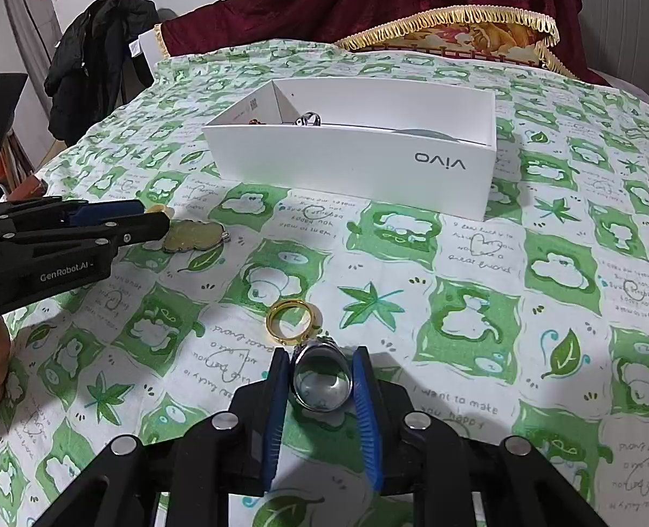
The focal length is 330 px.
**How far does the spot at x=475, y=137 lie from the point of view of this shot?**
21 centimeters

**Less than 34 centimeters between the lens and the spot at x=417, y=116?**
yes

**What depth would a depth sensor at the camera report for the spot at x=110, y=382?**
13 centimeters

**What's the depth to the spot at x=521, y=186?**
18 centimeters

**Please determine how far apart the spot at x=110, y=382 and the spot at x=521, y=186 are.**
26 centimeters

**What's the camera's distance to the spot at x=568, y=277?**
13 centimeters

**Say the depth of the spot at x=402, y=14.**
38 centimeters

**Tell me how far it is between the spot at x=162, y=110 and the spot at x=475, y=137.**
40 centimeters

